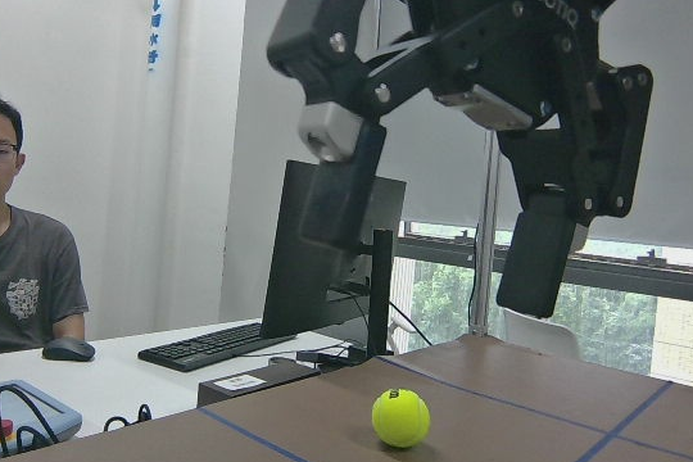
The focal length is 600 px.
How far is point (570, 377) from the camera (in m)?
1.068
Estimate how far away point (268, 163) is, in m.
2.557
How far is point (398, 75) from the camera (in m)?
0.177
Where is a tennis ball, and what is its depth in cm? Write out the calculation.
Pixel: (399, 410)
Endpoints: (401, 389), (401, 447)
Apparent size = 447 - 389 = 58 px
Actual size: about 6.4 cm
Depth = focal length * actual size / apparent size = 600 * 6.4 / 58 = 66.2 cm
